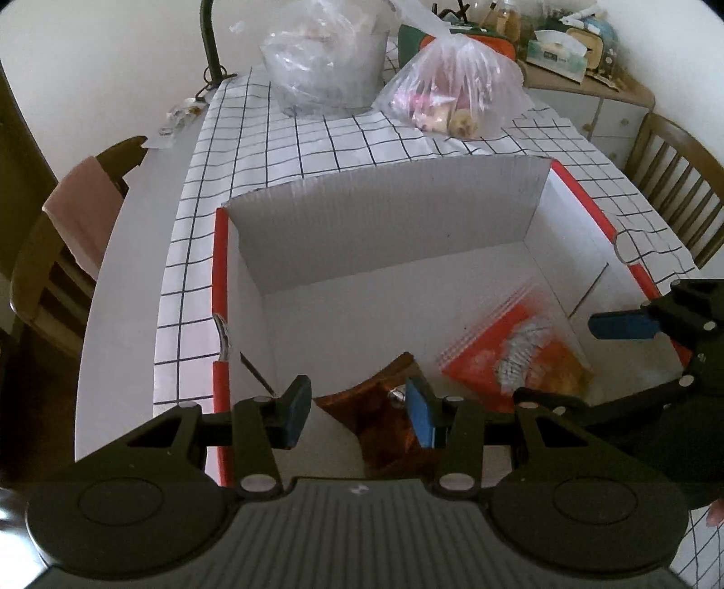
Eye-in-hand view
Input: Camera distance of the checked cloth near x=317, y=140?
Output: 0.453m
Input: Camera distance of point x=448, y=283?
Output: 0.305m
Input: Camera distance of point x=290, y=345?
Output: 0.279m
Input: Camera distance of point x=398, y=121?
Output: 0.469m
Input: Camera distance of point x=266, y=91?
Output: 0.575m
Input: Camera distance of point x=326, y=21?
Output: 0.398m
